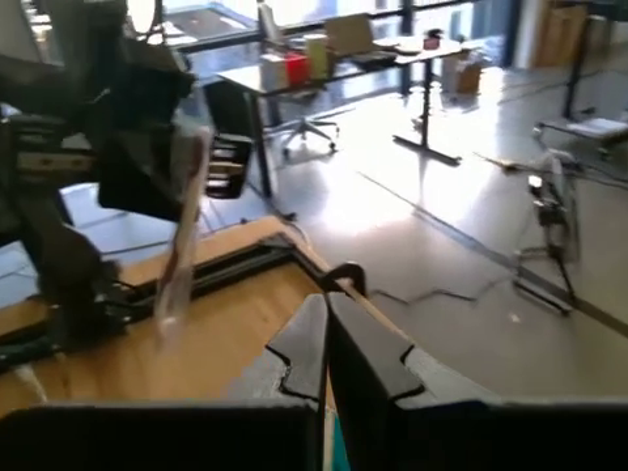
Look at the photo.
Need depth of the point at 531,365 from the camera.
[A] 0.71 meters [B] 1.59 meters [C] 1.06 meters [D] 2.39 meters
B
So which is further, the point at 275,119 or the point at 483,249?
[A] the point at 483,249 [B] the point at 275,119
B
The point at 309,178 is how far from the camera?
[A] 3.13 meters [B] 6.53 meters [C] 4.52 meters
A
What's the camera depth reading for the point at 284,174?
[A] 3.20 meters [B] 1.01 meters [C] 1.80 meters
A
How far back from the lens is the point at 593,155?
[A] 6.44 meters [B] 3.07 meters [C] 0.70 meters [D] 1.46 meters
B
Estimate how far from the lens the point at 302,223 is.
[A] 7.20 meters [B] 2.61 meters [C] 4.33 meters
B
